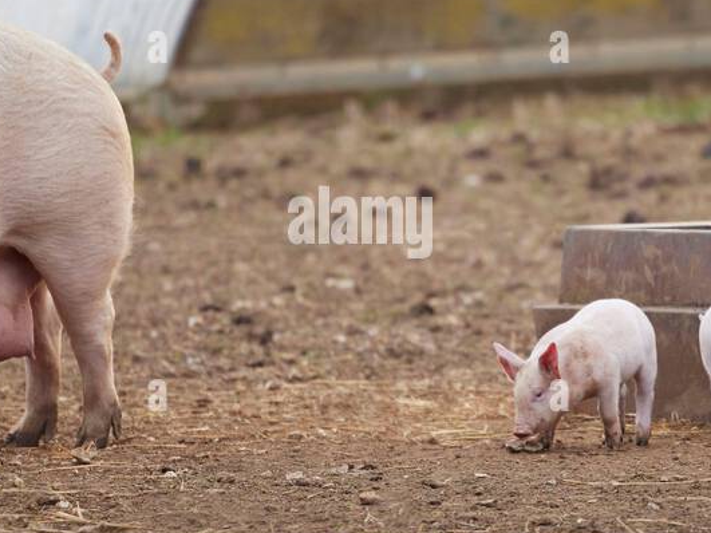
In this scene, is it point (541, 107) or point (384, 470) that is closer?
point (384, 470)

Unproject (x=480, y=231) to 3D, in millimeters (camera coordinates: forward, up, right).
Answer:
(11797, 163, 571)

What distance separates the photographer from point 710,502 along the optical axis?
6.62 metres

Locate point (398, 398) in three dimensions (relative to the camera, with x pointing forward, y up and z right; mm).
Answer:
(8645, -443, 144)

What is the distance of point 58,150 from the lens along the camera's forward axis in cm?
768

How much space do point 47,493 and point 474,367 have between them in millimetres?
2550

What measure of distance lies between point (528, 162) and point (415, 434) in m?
5.67

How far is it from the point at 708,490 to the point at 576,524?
495 mm

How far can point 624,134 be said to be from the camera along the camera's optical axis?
14206 millimetres

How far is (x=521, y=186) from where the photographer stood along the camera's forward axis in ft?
42.1

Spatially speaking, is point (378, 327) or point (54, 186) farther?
point (378, 327)

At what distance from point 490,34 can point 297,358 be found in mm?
6498

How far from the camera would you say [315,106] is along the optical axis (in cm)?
1500

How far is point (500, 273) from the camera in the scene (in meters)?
10.9

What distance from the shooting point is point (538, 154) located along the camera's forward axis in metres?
13.7

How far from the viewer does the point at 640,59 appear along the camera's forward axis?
1592 cm

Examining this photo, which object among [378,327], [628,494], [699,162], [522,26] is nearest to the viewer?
[628,494]

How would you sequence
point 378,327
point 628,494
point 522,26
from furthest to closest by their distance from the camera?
1. point 522,26
2. point 378,327
3. point 628,494

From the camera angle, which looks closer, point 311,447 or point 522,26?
point 311,447

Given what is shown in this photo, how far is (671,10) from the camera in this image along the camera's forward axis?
52.8 feet

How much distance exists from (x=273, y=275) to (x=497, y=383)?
85.9 inches

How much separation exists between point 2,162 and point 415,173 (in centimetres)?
570

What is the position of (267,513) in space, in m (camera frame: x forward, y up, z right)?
(6.68, -0.64, -0.23)
